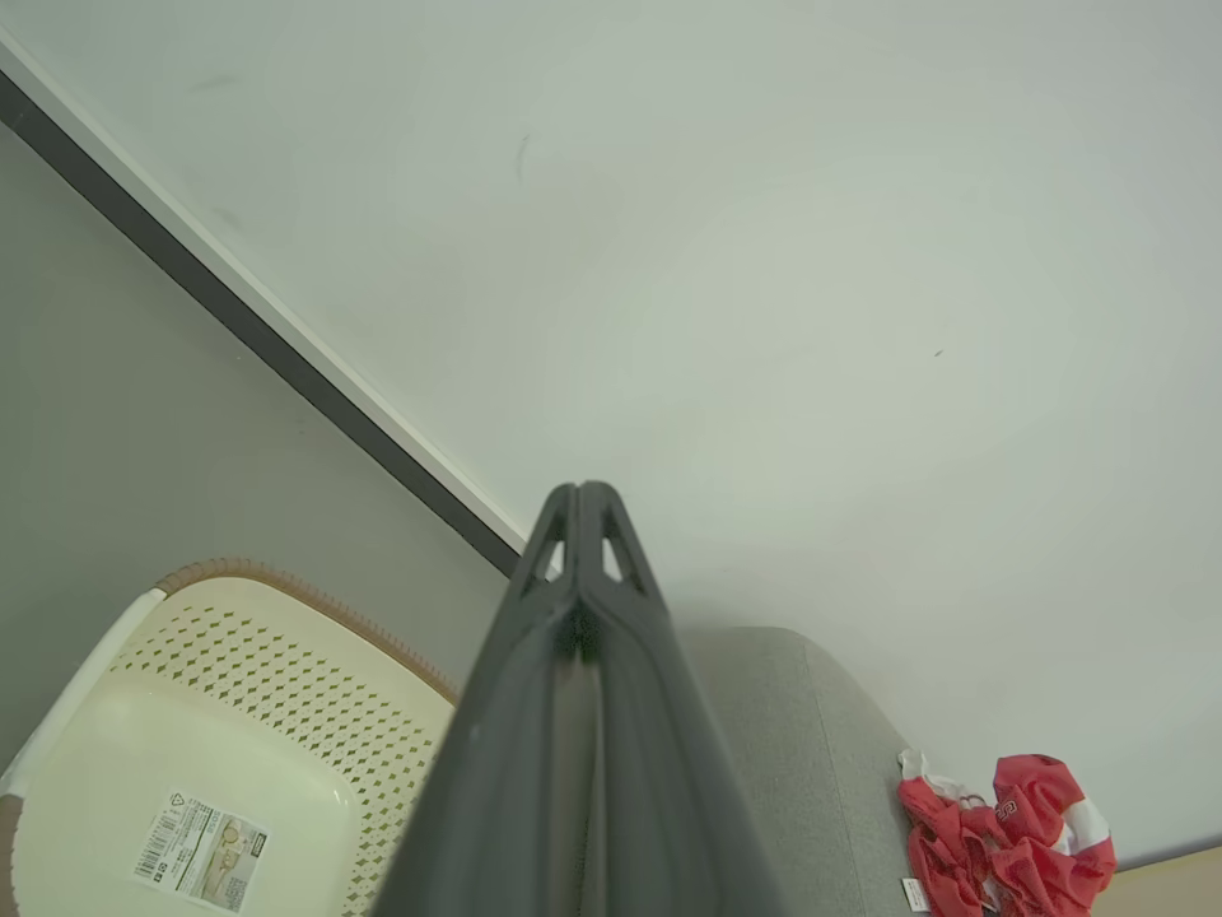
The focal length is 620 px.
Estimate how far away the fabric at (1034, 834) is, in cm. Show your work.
Real size: about 16.5 cm
Endpoints: (912, 834), (1109, 834)
Apparent size = 1109 - 912 = 197 px
Distance from the camera = focal length * real size / apparent size = 620 * 16.5 / 197 = 51.9 cm
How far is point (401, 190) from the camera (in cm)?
54.2
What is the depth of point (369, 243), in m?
0.57
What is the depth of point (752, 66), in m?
0.47
